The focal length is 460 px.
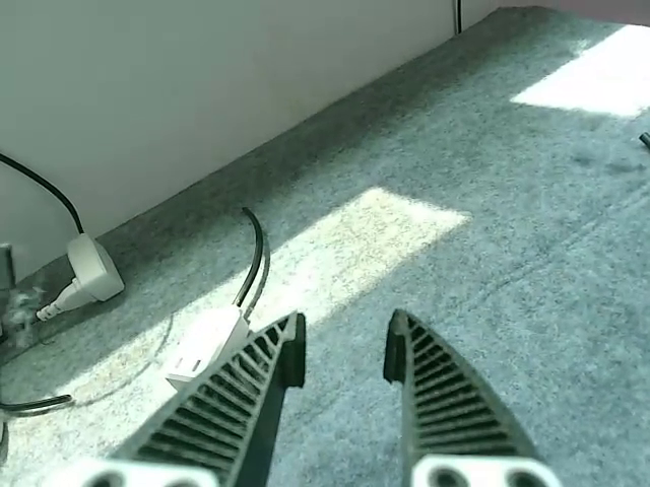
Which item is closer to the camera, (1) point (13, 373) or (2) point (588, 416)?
(2) point (588, 416)

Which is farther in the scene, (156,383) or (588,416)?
(156,383)

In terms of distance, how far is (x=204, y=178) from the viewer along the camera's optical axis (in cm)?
45.4

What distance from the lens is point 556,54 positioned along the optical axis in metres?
0.408

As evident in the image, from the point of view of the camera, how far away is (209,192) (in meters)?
0.428

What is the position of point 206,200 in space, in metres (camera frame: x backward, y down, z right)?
(-0.418, -0.040, -0.118)

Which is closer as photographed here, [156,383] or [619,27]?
[156,383]

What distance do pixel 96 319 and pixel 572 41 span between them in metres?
0.466

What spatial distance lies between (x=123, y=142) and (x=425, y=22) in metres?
0.334

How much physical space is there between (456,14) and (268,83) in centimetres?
23.1

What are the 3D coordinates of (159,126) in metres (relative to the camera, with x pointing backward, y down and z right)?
(-0.415, -0.106, -0.159)

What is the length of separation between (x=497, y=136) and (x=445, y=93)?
0.096 m

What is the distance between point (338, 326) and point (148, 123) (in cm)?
27.2

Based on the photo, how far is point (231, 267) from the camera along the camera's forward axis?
1.100 ft

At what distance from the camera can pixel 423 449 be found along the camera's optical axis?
3.18 inches

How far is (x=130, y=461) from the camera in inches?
2.85

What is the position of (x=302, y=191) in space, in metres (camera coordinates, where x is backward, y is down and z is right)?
(-0.380, -0.044, -0.028)

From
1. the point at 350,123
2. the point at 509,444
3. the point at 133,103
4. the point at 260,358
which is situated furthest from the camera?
the point at 350,123

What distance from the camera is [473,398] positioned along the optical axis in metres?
0.092

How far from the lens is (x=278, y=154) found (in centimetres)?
44.0

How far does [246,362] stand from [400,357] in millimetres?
37

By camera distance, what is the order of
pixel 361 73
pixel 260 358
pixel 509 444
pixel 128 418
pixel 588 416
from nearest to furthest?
1. pixel 509 444
2. pixel 260 358
3. pixel 588 416
4. pixel 128 418
5. pixel 361 73

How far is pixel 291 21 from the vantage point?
42.8cm
